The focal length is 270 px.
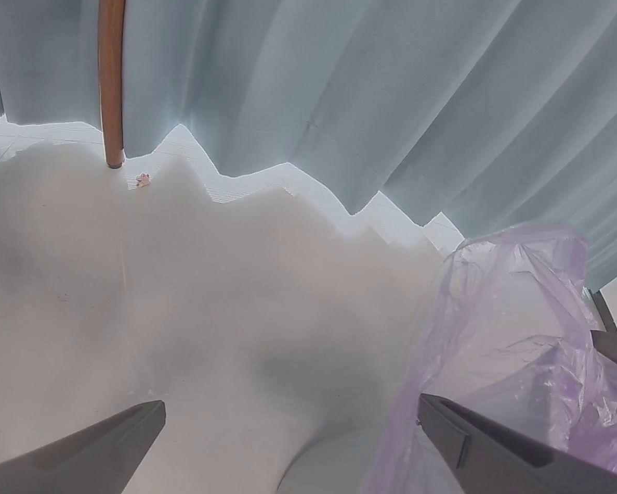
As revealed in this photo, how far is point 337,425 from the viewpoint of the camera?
0.266 m

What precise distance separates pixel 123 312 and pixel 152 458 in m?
0.148

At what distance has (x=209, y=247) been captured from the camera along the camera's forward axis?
1.097 feet

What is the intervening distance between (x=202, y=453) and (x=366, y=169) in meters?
0.424

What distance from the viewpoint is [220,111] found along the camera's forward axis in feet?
1.127

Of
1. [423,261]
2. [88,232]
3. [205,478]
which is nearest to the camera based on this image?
[205,478]

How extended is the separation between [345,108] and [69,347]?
0.464m

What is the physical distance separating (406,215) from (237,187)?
0.337 metres

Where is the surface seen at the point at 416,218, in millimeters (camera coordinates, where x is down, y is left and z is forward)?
(-59, -219, 532)

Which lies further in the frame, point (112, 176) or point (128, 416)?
point (112, 176)

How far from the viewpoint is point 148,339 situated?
23.4 cm

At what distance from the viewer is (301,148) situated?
0.462 metres

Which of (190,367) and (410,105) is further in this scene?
(410,105)

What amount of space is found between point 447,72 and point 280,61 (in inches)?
8.05

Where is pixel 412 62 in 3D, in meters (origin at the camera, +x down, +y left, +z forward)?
(-0.242, -0.139, 0.308)

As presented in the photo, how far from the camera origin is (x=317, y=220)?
18.31 inches

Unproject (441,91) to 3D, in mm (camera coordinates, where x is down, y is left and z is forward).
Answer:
(-199, -170, 302)

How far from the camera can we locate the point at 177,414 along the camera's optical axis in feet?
0.670

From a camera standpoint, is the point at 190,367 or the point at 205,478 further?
the point at 190,367

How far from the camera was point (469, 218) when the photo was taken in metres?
0.603

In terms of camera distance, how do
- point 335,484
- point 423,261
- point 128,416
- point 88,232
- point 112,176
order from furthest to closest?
point 423,261
point 112,176
point 88,232
point 335,484
point 128,416

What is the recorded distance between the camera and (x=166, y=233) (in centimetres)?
31.7

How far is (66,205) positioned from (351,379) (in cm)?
43.3
